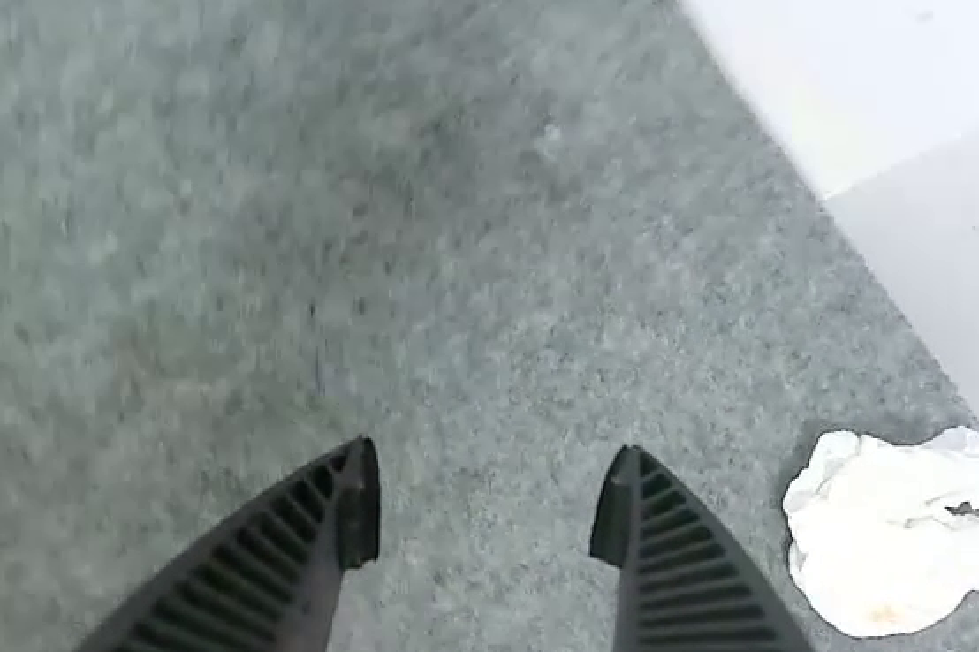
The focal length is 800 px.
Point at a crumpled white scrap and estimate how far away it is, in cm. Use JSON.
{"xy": [893, 525], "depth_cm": 26.5}
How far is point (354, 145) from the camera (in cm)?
25.6
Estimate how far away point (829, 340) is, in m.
0.286
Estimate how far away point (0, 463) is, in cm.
22.1
